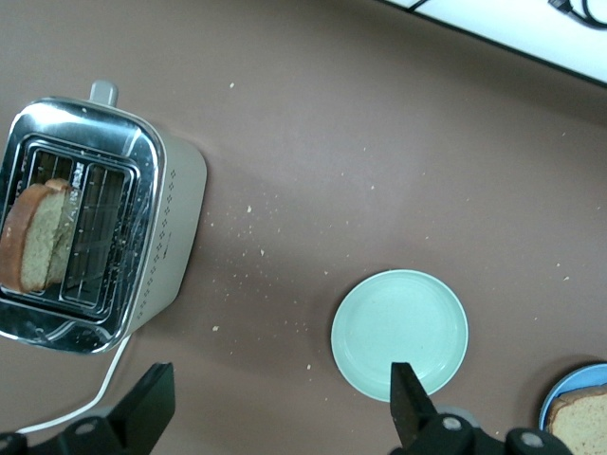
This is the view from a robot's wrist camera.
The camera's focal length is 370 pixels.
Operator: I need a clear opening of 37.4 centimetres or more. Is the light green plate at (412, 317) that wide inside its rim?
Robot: No
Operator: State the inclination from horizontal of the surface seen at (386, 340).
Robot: 1°
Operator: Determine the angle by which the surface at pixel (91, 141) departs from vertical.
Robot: 87°
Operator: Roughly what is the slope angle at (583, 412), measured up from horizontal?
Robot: 3°
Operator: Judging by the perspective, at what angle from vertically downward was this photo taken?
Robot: 4°
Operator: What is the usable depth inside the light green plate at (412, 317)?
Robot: 1.2 centimetres
